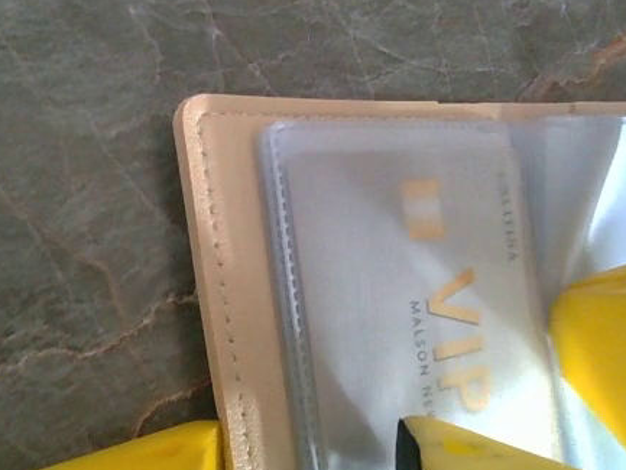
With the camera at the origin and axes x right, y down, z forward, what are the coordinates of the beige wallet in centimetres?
[-1.2, -1.8, 9.2]
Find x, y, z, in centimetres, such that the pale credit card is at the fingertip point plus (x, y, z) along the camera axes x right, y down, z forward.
[1.8, -2.7, 0.9]
